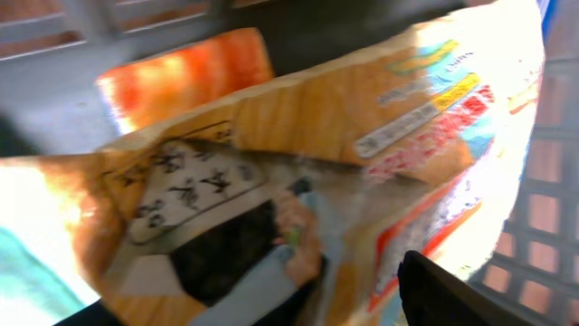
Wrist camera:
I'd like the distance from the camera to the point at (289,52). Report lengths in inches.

around 5.1 in

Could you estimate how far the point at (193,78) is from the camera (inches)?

around 3.6 in

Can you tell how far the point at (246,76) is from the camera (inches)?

around 3.9 in

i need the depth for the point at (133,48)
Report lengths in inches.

around 3.9 in

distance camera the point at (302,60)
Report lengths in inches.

around 5.3 in

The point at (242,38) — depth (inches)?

around 3.9 in

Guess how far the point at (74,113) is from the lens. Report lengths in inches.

around 4.0 in

